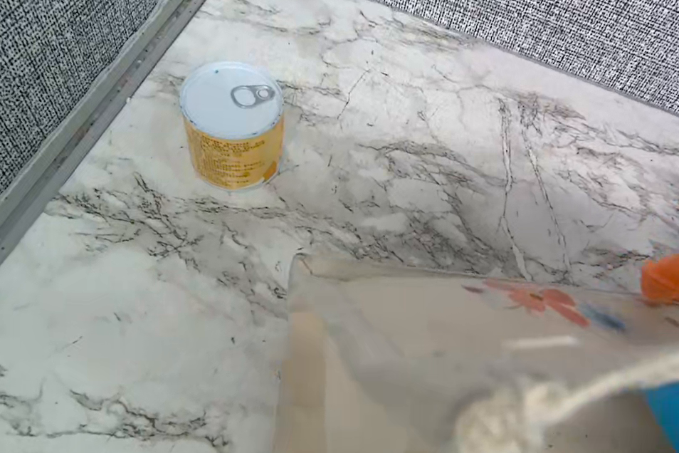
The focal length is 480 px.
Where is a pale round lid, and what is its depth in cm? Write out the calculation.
Position in the image: (228, 95)
Edge pixels: (180, 100), (282, 100)
Size in the image = 282 - 180 = 102 px
True size ~ 7.4 cm
Depth = focal length * true size / size in the image = 480 * 7.4 / 102 = 34.8 cm
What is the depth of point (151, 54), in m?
0.453
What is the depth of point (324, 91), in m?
0.469
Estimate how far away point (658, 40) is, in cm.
57.1
